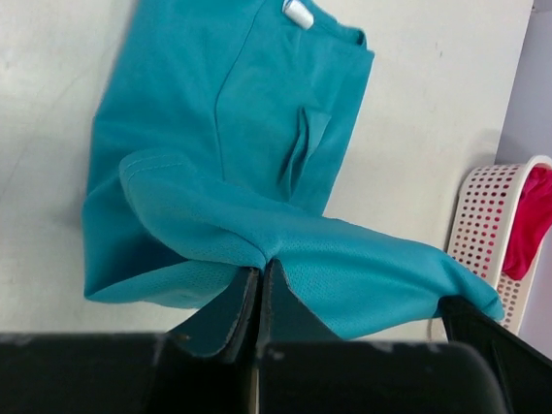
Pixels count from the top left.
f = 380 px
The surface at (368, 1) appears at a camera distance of 36.6 centimeters.
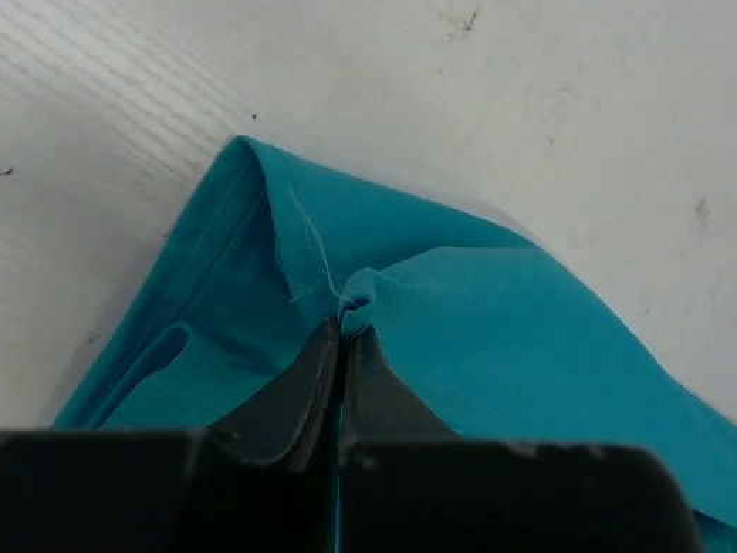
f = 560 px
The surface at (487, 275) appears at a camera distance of 22.7 centimeters.
